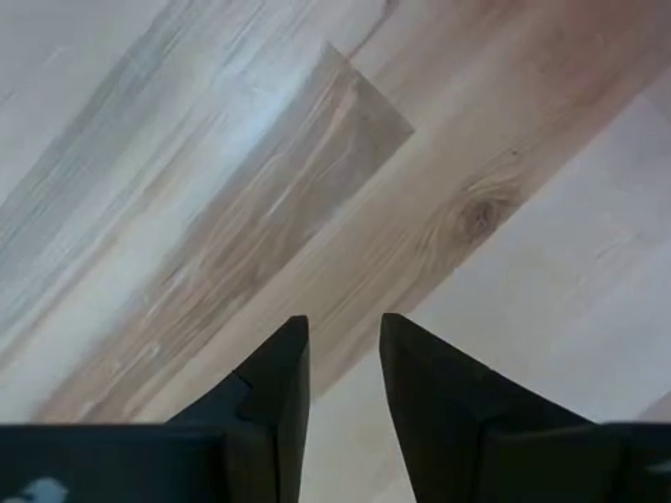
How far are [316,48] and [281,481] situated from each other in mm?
131

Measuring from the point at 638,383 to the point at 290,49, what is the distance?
0.169m

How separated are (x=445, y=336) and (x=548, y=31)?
0.106 meters

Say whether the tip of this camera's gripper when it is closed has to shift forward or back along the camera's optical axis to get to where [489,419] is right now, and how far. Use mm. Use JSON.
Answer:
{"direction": "back", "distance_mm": 50}

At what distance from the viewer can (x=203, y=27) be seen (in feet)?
0.478

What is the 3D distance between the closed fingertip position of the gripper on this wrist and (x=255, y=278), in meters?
0.058

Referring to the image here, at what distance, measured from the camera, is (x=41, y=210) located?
0.152 meters

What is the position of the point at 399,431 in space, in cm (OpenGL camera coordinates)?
(1.3, -3.7, -9.3)

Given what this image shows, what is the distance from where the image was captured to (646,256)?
0.532ft

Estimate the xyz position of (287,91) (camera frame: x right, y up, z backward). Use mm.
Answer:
(-16, 53, -150)

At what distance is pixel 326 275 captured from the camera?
0.522 ft

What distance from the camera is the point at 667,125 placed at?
0.156 meters

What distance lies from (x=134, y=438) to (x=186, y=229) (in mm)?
129

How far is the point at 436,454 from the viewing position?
75 millimetres

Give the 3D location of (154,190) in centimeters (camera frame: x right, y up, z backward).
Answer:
(-6.3, 2.1, -15.3)

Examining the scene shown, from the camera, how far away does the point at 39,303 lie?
0.515 ft

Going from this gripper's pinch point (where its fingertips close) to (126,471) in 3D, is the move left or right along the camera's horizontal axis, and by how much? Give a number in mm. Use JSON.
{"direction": "left", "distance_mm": 18}

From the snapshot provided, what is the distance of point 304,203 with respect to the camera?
15.5cm

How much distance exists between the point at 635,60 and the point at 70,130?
0.618 ft

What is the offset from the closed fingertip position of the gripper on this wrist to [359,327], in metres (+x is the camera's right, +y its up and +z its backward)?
(0.007, -0.007, -0.052)

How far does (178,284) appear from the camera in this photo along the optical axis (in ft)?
0.517

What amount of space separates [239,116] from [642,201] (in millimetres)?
139
